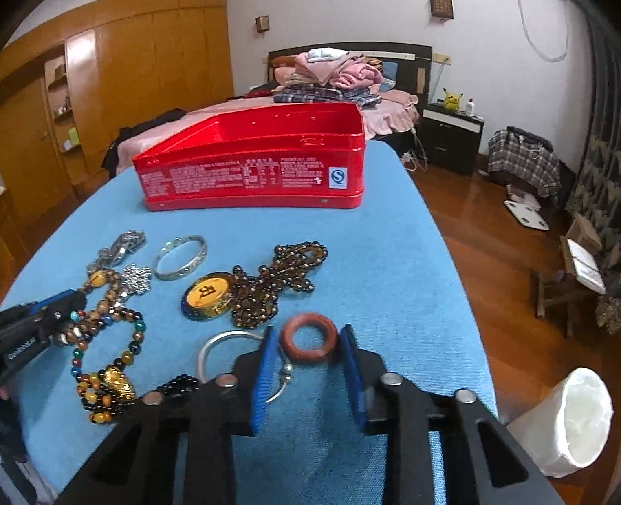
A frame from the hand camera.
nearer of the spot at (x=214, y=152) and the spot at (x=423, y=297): the spot at (x=423, y=297)
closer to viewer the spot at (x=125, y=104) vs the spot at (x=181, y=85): the spot at (x=125, y=104)
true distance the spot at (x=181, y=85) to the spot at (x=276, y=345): 3.651 meters
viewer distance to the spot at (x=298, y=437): 0.086 meters
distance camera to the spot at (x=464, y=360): 0.106 meters
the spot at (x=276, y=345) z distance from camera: 0.110 meters
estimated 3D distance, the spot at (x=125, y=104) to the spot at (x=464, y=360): 3.454 meters
